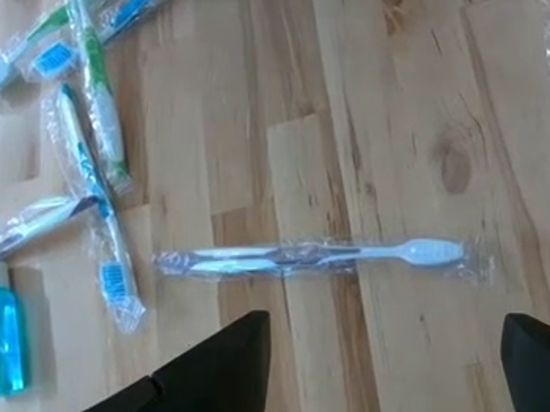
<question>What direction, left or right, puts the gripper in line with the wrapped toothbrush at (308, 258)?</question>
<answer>Left</answer>
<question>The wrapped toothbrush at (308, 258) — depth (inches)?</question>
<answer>Approximately 11.7 in</answer>
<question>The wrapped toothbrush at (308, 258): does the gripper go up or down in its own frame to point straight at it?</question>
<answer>Down</answer>
